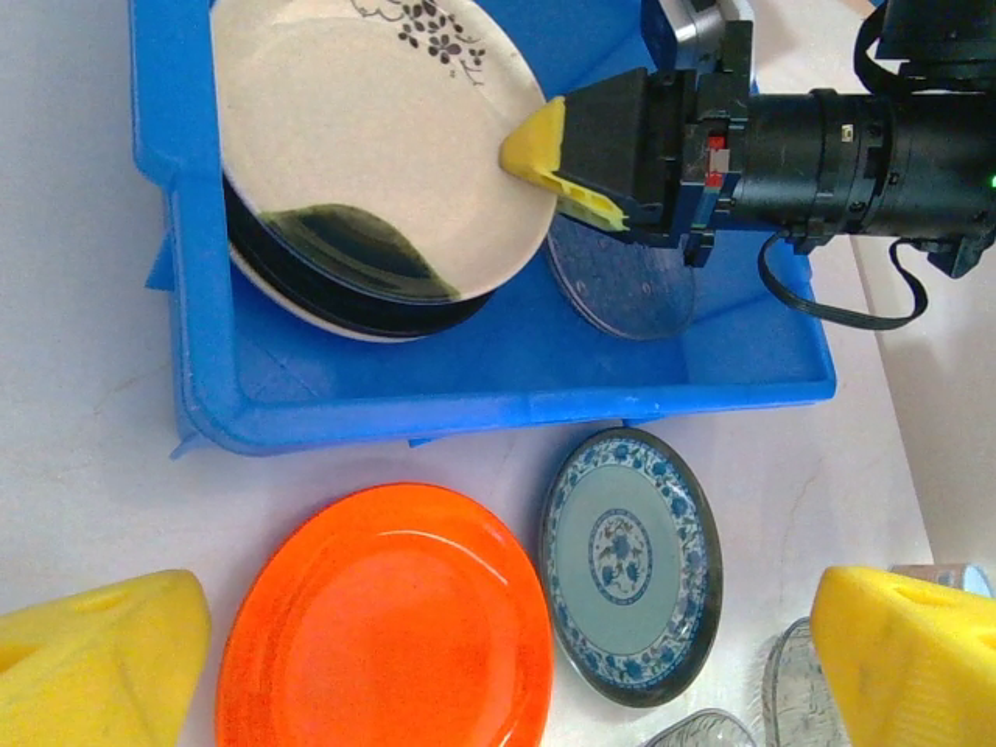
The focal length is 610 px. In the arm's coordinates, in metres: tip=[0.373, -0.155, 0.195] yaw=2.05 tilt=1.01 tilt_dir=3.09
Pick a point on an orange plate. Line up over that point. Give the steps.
Orange plate: at (389, 621)
Where the gripper would land: (210, 605)
Gap right in the image: about 0.070 m
Gap up in the image: about -0.006 m
Image right, in the arm's axes = (cos(yaw), sin(yaw)) = (cos(2.05), sin(2.05)) = (-0.461, 0.887)
Image up, in the arm's axes = (-sin(yaw), cos(yaw)) = (-0.887, -0.461)
Move = gap right * image right + gap up * image up = 0.070 * (-0.461, 0.887) + (-0.006) * (-0.887, -0.461) = (-0.027, 0.065) m
New position = tip + move = (0.373, -0.155) + (-0.027, 0.065) = (0.346, -0.090) m
Distance to move = sqrt((-0.027)^2 + 0.065^2) = 0.070 m
Already lined up (within 0.02 m)? 0.070 >= 0.02, so no
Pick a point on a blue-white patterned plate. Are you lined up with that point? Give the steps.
Blue-white patterned plate: at (632, 561)
Where the gripper would land: (210, 605)
Gap right in the image: about 0.228 m
Gap up in the image: about 0.023 m
Image right, in the arm's axes = (cos(yaw), sin(yaw)) = (cos(2.05), sin(2.05)) = (-0.461, 0.887)
Image up, in the arm's axes = (-sin(yaw), cos(yaw)) = (-0.887, -0.461)
Move = gap right * image right + gap up * image up = 0.228 * (-0.461, 0.887) + 0.023 * (-0.887, -0.461) = (-0.126, 0.192) m
New position = tip + move = (0.373, -0.155) + (-0.126, 0.192) = (0.247, 0.037) m
Distance to move = sqrt((-0.126)^2 + 0.192^2) = 0.230 m
Lined up (within 0.02 m)? 0.230 >= 0.02, so no
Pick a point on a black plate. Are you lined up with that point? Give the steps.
Black plate: at (347, 299)
Where the gripper would land: (210, 605)
Gap right in the image: about 0.023 m
Gap up in the image: about 0.113 m
Image right, in the arm's axes = (cos(yaw), sin(yaw)) = (cos(2.05), sin(2.05)) = (-0.461, 0.887)
Image up, in the arm's axes = (-sin(yaw), cos(yaw)) = (-0.887, -0.461)
Move = gap right * image right + gap up * image up = 0.023 * (-0.461, 0.887) + 0.113 * (-0.887, -0.461) = (-0.111, -0.032) m
New position = tip + move = (0.373, -0.155) + (-0.111, -0.032) = (0.262, -0.187) m
Distance to move = sqrt((-0.111)^2 + (-0.032)^2) = 0.116 m
Lined up (within 0.02 m)? 0.116 >= 0.02, so no
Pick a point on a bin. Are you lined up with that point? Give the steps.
Bin: at (515, 405)
Where the gripper would land: (210, 605)
Gap right in the image: about 0.064 m
Gap up in the image: about 0.063 m
Image right, in the arm's axes = (cos(yaw), sin(yaw)) = (cos(2.05), sin(2.05)) = (-0.461, 0.887)
Image up, in the arm's axes = (-sin(yaw), cos(yaw)) = (-0.887, -0.461)
Move = gap right * image right + gap up * image up = 0.064 * (-0.461, 0.887) + 0.063 * (-0.887, -0.461) = (-0.085, 0.028) m
New position = tip + move = (0.373, -0.155) + (-0.085, 0.028) = (0.288, -0.127) m
Distance to move = sqrt((-0.085)^2 + 0.028^2) = 0.089 m
Lined up (within 0.02 m)? 0.089 >= 0.02, so no
